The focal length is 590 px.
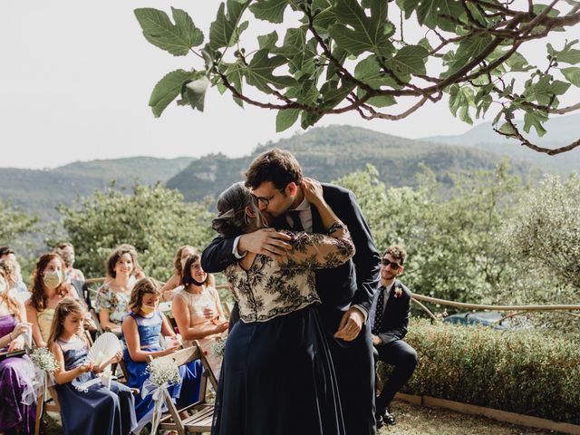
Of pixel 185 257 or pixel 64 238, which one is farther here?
pixel 64 238

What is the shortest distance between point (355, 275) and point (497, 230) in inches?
827

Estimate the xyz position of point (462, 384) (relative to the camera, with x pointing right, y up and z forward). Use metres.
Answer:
(1.67, -1.62, 5.70)

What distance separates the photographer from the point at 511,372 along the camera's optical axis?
540cm

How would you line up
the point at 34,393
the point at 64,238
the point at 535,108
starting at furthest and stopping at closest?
the point at 64,238
the point at 34,393
the point at 535,108

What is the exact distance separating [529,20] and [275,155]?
131 centimetres

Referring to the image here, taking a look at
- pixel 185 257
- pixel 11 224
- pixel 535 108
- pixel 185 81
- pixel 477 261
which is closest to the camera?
pixel 185 81

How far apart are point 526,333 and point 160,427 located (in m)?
3.68

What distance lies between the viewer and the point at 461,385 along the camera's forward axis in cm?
570

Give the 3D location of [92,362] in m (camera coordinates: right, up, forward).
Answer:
(-1.61, -1.18, 4.80)

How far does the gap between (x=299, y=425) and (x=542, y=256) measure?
11.5 m

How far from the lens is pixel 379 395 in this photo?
217 inches

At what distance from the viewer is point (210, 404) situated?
4820 millimetres

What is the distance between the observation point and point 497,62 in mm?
1369

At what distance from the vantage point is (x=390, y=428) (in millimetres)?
5301

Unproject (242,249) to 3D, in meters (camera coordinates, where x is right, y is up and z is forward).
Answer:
(-0.21, -0.14, 2.55)

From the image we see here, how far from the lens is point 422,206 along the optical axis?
2369cm

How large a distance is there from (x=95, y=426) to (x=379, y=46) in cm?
426

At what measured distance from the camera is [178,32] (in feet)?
3.34

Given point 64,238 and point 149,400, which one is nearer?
point 149,400

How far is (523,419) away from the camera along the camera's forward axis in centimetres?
527

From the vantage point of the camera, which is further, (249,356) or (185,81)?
(249,356)

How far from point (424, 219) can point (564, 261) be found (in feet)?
35.7
